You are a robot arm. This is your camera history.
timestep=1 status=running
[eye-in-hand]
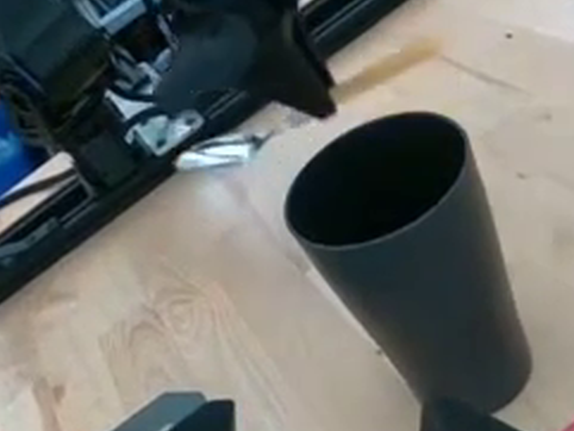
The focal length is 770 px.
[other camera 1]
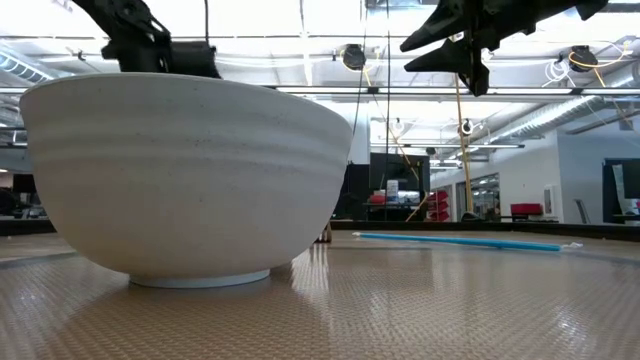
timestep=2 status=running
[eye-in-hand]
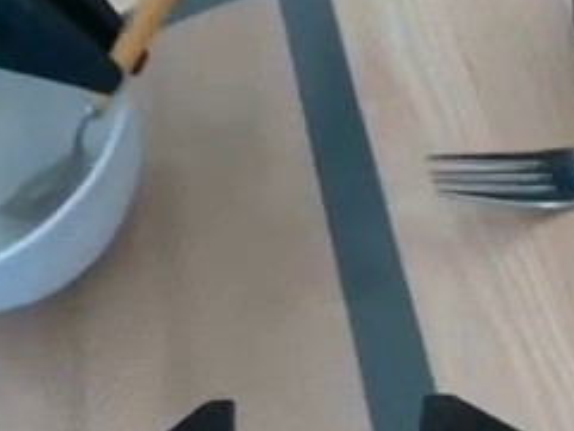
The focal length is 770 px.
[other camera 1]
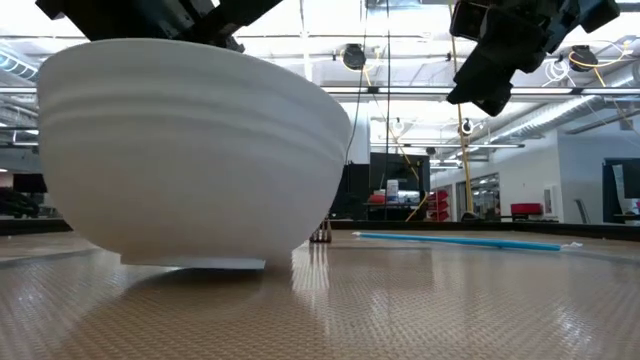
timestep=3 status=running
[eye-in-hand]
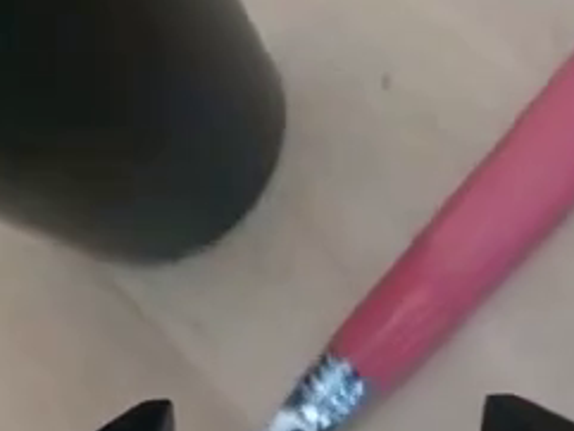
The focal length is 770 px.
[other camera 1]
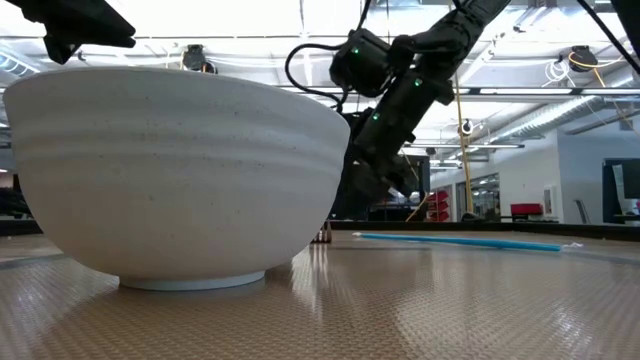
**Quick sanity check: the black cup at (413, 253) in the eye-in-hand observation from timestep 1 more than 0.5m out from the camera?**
No.

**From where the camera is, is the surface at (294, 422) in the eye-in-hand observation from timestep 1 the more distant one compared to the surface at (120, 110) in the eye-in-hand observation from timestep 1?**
No.

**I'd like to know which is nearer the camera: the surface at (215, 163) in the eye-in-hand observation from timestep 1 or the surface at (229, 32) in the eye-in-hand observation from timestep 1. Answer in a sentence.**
Of the two, the surface at (215, 163) in the eye-in-hand observation from timestep 1 and the surface at (229, 32) in the eye-in-hand observation from timestep 1, the one nearest the camera is the surface at (229, 32) in the eye-in-hand observation from timestep 1.

